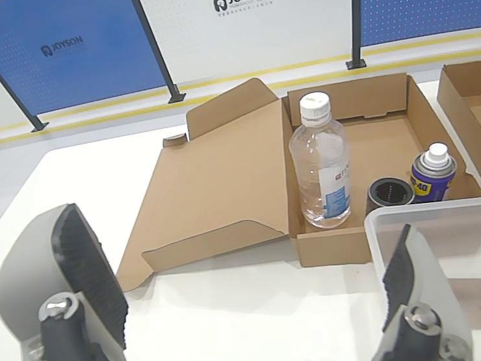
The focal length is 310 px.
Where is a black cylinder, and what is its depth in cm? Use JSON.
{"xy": [389, 196], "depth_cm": 36.7}
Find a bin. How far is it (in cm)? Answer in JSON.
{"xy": [385, 222], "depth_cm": 30.9}
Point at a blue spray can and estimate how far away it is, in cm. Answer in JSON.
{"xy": [433, 173], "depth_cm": 33.1}
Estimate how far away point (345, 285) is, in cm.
37.2
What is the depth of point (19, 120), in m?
3.12
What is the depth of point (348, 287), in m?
0.37
